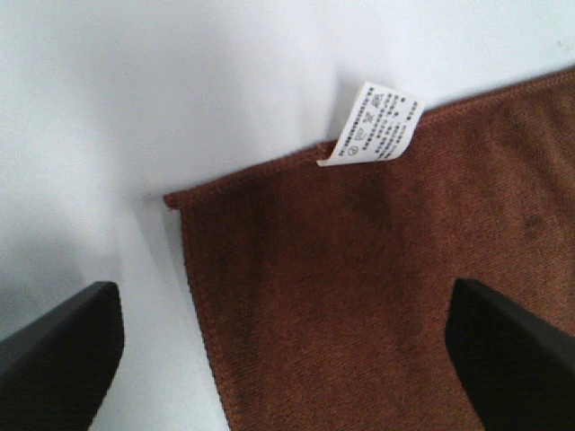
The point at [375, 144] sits 15.8cm from the camera.
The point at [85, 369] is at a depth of 10.0cm.
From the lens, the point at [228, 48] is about 15.2cm away.
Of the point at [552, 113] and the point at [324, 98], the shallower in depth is the point at [324, 98].
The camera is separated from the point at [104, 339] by 10.8cm.
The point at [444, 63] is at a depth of 17.5cm.
